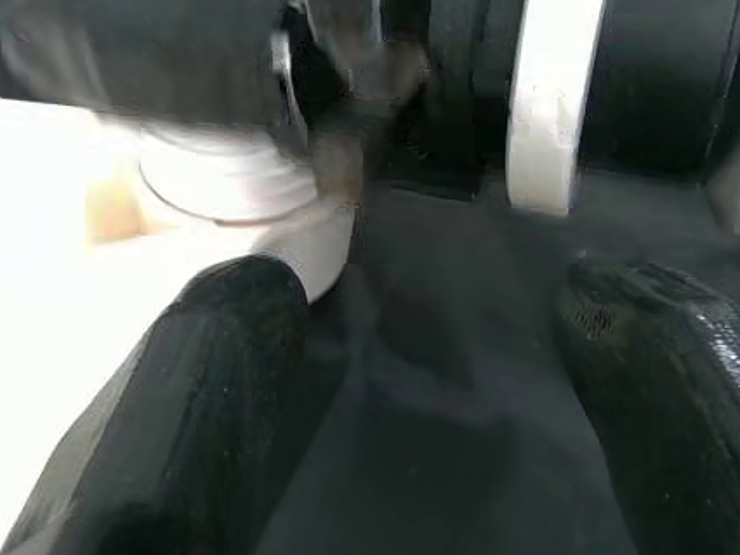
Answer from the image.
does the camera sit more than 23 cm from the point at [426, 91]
No.
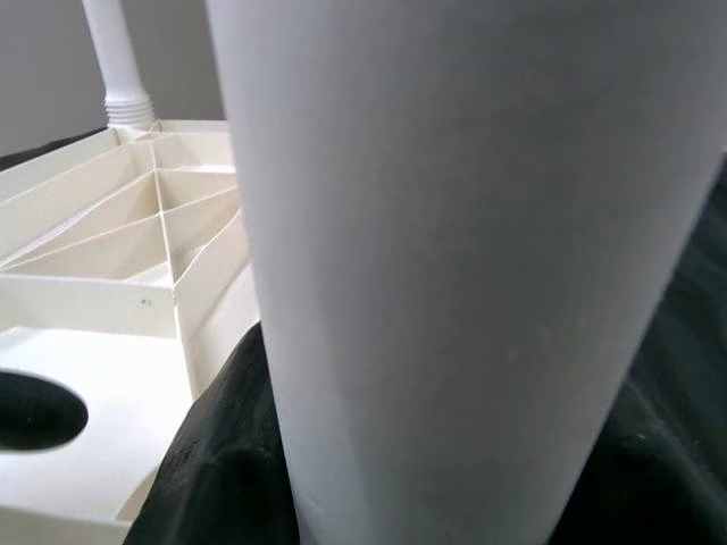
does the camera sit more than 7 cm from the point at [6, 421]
Yes.
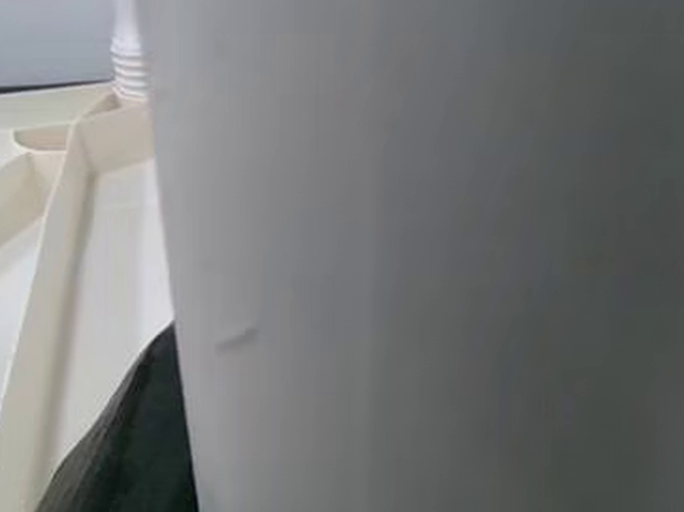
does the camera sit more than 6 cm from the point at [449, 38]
No.
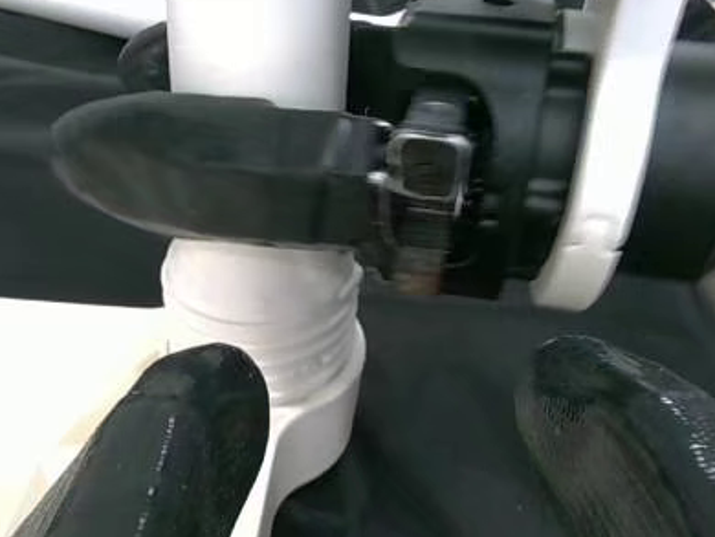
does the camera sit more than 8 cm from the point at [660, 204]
Yes.
